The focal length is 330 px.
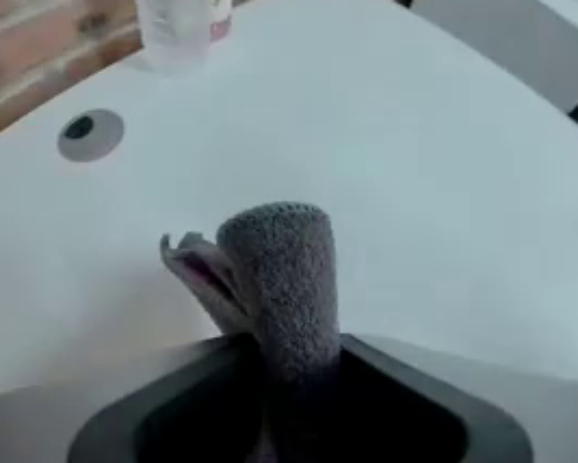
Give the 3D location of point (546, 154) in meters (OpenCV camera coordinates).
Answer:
(0.320, -0.085, 0.335)

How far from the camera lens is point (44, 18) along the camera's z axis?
205 millimetres

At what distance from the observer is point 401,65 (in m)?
0.352

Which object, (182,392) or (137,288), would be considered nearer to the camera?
(182,392)

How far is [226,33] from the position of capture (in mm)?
323

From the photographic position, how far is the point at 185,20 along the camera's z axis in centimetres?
23.8

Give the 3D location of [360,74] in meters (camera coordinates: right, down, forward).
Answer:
(0.080, -0.173, 0.331)

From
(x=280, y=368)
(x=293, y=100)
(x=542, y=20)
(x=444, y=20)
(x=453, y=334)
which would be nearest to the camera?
(x=280, y=368)

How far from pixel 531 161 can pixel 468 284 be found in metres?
0.198

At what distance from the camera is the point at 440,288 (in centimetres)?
24.5

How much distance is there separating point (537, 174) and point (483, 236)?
13.7cm

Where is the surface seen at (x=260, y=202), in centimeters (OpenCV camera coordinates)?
(-2.2, -2.2, 25.0)

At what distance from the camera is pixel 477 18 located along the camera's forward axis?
2.435ft

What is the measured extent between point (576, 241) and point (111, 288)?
43.5 centimetres

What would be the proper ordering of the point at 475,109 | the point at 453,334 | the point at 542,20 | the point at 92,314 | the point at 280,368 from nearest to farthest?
the point at 280,368
the point at 92,314
the point at 453,334
the point at 475,109
the point at 542,20

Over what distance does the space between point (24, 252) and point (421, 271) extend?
0.297 metres

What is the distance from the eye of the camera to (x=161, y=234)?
0.226m

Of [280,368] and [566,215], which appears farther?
[566,215]

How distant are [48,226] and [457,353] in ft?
1.035

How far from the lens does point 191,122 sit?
0.879 ft

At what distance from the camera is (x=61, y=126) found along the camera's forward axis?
0.244 metres

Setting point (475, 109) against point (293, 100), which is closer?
point (293, 100)

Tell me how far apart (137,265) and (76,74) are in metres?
0.218
